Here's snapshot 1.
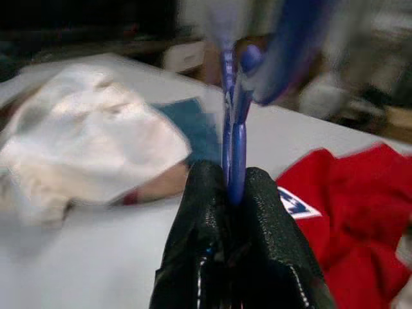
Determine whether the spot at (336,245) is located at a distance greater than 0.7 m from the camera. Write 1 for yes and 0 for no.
0
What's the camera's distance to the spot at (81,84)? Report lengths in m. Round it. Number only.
0.40
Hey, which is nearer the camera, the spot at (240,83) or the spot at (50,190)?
spot at (240,83)
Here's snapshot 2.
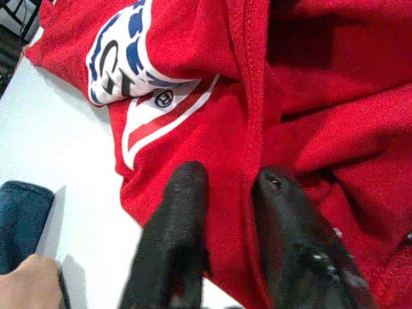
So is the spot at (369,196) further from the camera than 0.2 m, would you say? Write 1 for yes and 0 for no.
0
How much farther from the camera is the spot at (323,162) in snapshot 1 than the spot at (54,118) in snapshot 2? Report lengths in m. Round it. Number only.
0.10
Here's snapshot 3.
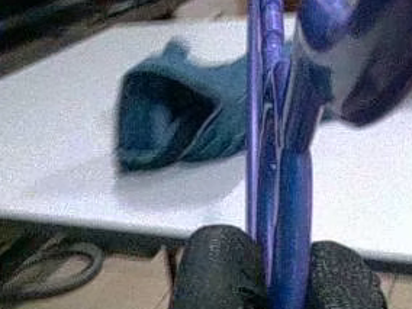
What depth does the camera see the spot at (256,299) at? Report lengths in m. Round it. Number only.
0.07
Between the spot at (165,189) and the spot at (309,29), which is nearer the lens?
spot at (309,29)
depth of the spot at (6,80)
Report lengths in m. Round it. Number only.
0.87
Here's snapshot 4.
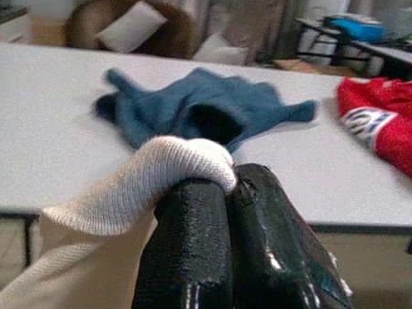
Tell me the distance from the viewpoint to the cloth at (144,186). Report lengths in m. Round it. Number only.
0.08
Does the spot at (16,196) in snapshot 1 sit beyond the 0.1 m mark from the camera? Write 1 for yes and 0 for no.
1
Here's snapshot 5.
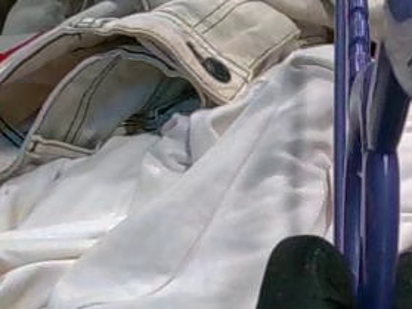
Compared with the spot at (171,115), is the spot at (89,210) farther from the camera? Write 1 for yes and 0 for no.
0
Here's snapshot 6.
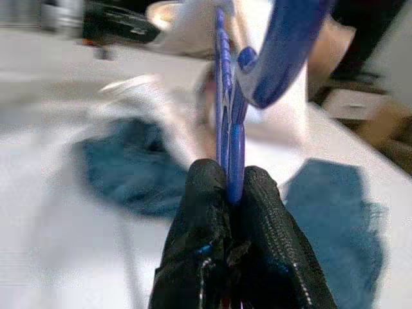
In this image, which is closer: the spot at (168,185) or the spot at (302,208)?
spot at (168,185)
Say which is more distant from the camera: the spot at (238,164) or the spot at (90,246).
spot at (90,246)
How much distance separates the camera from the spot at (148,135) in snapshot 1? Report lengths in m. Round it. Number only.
0.35
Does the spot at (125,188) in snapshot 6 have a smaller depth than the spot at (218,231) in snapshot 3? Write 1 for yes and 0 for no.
0
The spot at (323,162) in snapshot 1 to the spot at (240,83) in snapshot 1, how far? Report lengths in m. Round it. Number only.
0.38
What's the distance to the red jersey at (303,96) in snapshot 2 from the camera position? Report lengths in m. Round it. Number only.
0.11
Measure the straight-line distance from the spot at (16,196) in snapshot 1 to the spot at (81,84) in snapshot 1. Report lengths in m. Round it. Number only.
0.20
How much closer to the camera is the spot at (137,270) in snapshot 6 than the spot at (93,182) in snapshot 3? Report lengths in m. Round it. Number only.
0.30
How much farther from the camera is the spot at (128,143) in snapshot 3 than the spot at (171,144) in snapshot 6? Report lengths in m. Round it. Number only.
0.25
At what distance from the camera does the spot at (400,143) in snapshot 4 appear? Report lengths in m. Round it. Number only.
0.55
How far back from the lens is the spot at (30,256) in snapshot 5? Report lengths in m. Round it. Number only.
0.26
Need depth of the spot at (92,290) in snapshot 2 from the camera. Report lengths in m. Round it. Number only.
0.17
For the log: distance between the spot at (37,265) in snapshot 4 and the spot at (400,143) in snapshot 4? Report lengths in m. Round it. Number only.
0.55
